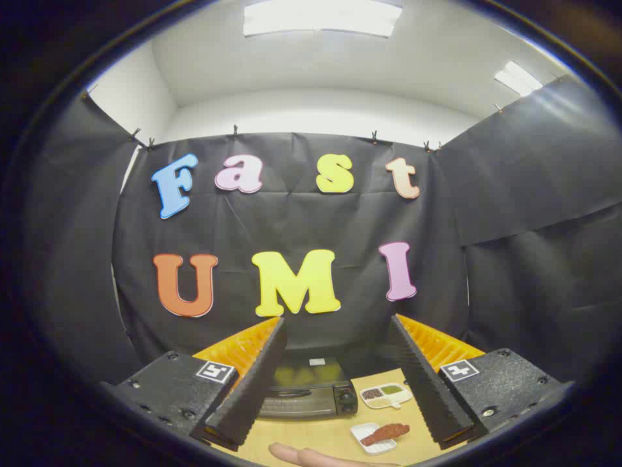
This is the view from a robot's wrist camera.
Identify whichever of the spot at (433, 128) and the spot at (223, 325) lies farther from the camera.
The spot at (433, 128).
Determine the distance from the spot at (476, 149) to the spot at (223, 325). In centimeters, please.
~161.4 centimetres.
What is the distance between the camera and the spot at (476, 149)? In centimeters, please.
~79.6 centimetres.
